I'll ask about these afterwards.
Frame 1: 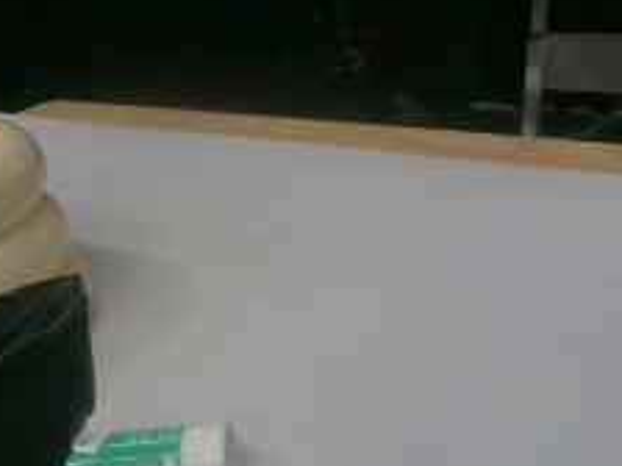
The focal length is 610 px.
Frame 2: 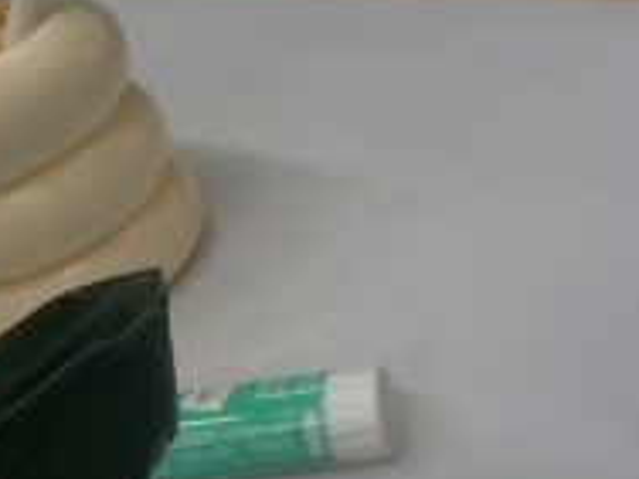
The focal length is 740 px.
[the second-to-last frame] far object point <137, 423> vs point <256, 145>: Point <256, 145>
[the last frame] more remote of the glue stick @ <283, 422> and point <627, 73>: Point <627, 73>
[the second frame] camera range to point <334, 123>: 35.4 centimeters
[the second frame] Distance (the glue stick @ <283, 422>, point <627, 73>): 22.5 centimeters
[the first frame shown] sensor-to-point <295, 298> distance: 29.7 centimeters
